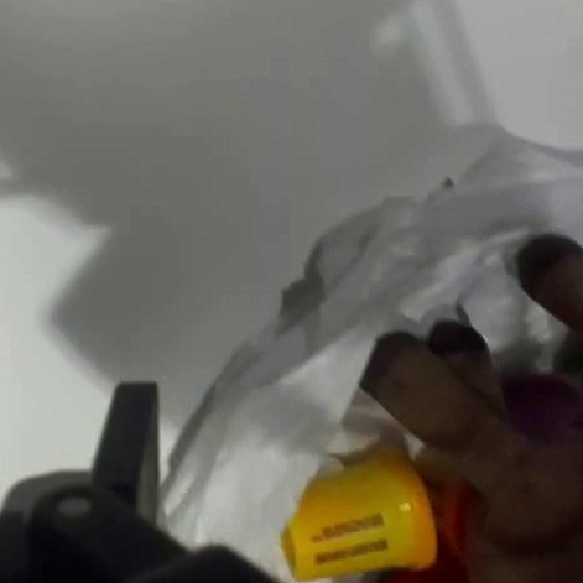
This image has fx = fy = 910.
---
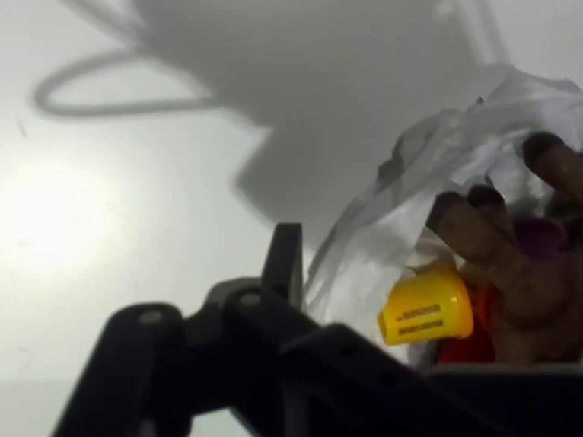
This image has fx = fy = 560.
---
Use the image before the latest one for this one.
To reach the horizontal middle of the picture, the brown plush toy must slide left.
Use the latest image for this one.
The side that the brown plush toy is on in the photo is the right.
